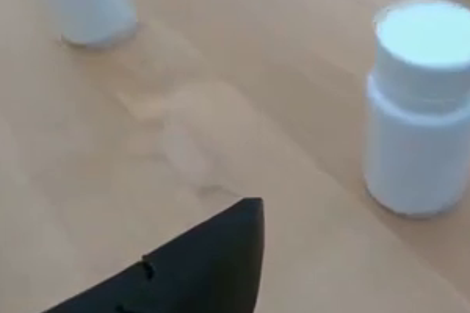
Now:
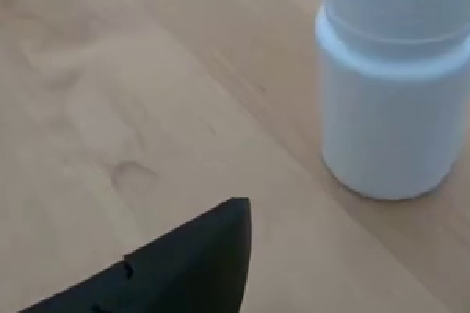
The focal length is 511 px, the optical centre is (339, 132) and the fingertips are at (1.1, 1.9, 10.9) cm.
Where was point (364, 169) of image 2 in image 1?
[398, 191]
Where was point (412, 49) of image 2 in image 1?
[435, 105]
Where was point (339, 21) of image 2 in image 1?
[384, 84]
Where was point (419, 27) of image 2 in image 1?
[440, 91]
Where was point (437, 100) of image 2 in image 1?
[451, 143]
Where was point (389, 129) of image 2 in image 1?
[418, 161]
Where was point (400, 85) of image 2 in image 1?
[426, 130]
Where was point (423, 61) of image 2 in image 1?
[442, 114]
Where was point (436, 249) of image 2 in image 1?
[453, 254]
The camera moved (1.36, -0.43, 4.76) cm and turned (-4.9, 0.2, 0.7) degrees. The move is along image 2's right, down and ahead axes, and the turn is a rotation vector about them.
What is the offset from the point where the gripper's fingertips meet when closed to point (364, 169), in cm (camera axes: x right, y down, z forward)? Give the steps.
In image 1: (398, 191)
Lens distortion: small
Without the rotation = (398, 191) rotated by (4.9, -0.2, -0.7) degrees = (396, 146)
Disparity in x = 396 - 364 = 32 px
Pixels from centre = 396 - 339 = 57 px
Depth = (focal length * move right - pixels from centre * move ahead) / disparity = (511 * 1.36 - 57 * 4.76) / 32 = (694.96 - 271.32) / 32 = 423.64 / 32 = 13.2 cm
Right of the camera = (x - centre x) * depth / focal length = (364 - 339) * 13.2 / 511 = 0.6 cm
Down from the camera = (y - centre y) * depth / focal length = (169 - 132) * 13.2 / 511 = 1.0 cm
From the fingertips = (right, down, depth) - fingertips = (0.6, 1.0, 13.2) - (1.1, 1.9, 10.9) = (-0.5, -0.9, 2.3) cm
Is that point where the fingertips would close? no
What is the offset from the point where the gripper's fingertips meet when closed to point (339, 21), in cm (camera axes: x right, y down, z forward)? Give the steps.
In image 1: (384, 84)
Lens distortion: small
Without the rotation = (384, 84) rotated by (4.9, -0.2, -0.7) degrees = (382, 39)
Disparity in x = 382 - 339 = 43 px
Pixels from centre = 382 - 339 = 43 px
Depth = (focal length * move right - pixels from centre * move ahead) / disparity = (511 * 1.36 - 43 * 4.76) / 43 = (694.96 - 204.68) / 43 = 490.28 / 43 = 11.4 cm
Right of the camera = (x - centre x) * depth / focal length = (339 - 339) * 11.4 / 511 = 0.0 cm
Down from the camera = (y - centre y) * depth / focal length = (21 - 132) * 11.4 / 511 = -2.5 cm
From the fingertips = (right, down, depth) - fingertips = (0.0, -2.5, 11.4) - (1.1, 1.9, 10.9) = (-1.1, -4.4, 0.5) cm
Is that point where the fingertips would close? no
